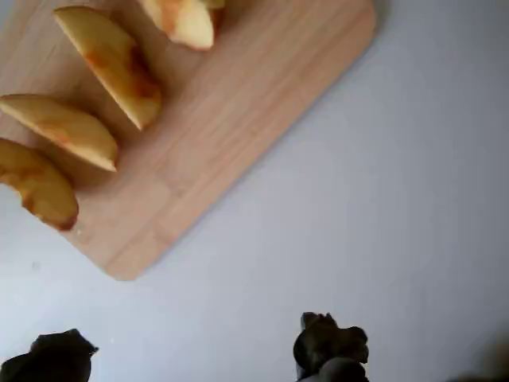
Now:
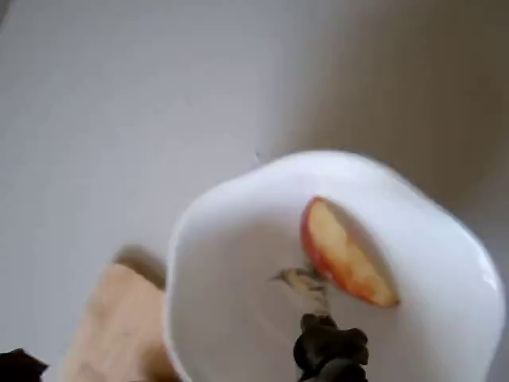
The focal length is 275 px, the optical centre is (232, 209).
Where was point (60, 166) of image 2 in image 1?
out of view
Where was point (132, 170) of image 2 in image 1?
out of view
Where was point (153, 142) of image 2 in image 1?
out of view
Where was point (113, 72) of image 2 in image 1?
out of view
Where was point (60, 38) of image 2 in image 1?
out of view
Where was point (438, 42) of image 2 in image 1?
out of view
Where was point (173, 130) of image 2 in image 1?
out of view
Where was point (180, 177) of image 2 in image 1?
out of view
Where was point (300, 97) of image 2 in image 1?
out of view
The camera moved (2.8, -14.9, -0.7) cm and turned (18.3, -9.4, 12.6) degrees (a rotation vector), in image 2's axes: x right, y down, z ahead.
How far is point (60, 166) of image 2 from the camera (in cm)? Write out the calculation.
In image 1: out of view, so can't triangulate
Depth ≈ 23.9 cm
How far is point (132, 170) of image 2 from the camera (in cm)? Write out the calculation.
In image 1: out of view, so can't triangulate
Depth ≈ 21.9 cm
